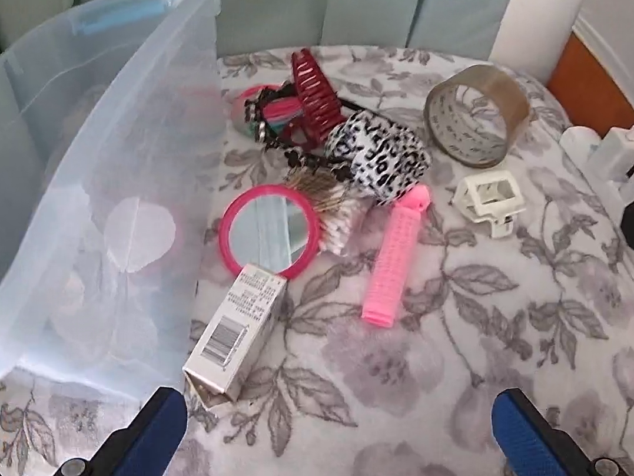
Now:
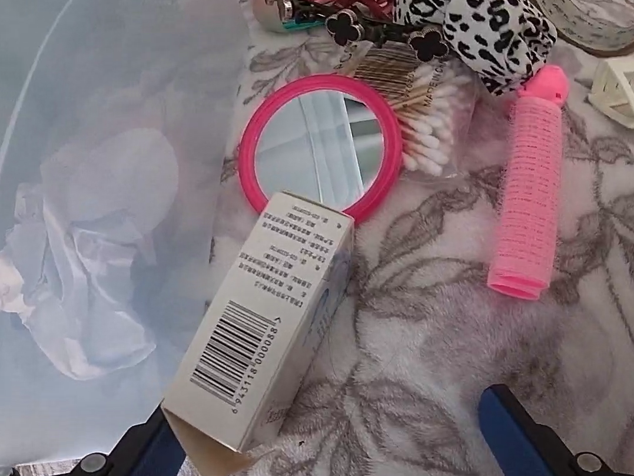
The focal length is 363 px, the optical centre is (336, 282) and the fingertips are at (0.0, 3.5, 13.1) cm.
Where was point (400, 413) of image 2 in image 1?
[309, 387]
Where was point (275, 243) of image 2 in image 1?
[247, 289]
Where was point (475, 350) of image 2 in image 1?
[354, 353]
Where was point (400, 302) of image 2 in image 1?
[310, 325]
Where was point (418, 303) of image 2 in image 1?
[321, 326]
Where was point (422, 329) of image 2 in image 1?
[323, 341]
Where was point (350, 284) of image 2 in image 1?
[282, 314]
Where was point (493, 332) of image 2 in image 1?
[365, 344]
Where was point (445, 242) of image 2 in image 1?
[339, 293]
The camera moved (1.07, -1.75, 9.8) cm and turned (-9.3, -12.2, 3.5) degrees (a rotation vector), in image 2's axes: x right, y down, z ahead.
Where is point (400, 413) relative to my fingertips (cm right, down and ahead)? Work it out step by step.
Same point in image 1: (309, 387)
Lens distortion: small
With the camera's turn undone = (309, 387) rotated by (9.3, 12.2, -3.5) degrees = (391, 325)
Shift in y = 325 - 413 = -88 px
Pixels from centre = 325 - 282 = 43 px
Depth = (focal length * move down - pixels from centre * move ahead) / shift = (363 * (-1.75) - 43 * 9.8) / (-88) = (-635.25 - 421.4) / (-88) = -1056.65 / (-88) = 12.0 cm
Right of the camera: about 2.2 cm
Down from the camera: about 4.6 cm
Offset = (right, down, depth) - fingertips = (2.2, 4.6, 12.0) - (0.0, 3.5, 13.1) = (2.2, 1.1, -1.1) cm
Would the fingertips close on that exact spot? maybe
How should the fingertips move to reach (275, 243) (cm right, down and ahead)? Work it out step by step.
Same point in image 1: (247, 289)
Lens distortion: small
With the camera's turn undone = (247, 289) rotated by (9.3, 12.2, -3.5) degrees = (324, 233)
Shift in x = 324 - 275 = 49 px
Pixels from centre = 324 - 336 = -12 px
Depth = (focal length * move right - pixels from centre * move ahead) / shift = (363 * 1.07 - (-12) * 9.8) / 49 = (388.41 - (-117.6)) / 49 = 506.01 / 49 = 10.3 cm
Right of the camera = (x - centre x) * depth / focal length = (275 - 336) * 10.3 / 363 = -1.7 cm
Down from the camera = (y - centre y) * depth / focal length = (243 - 282) * 10.3 / 363 = -1.1 cm
Offset = (right, down, depth) - fingertips = (-1.7, -1.1, 10.3) - (0.0, 3.5, 13.1) = (-1.7, -4.6, -2.8) cm
Would the fingertips close on that exact spot? no
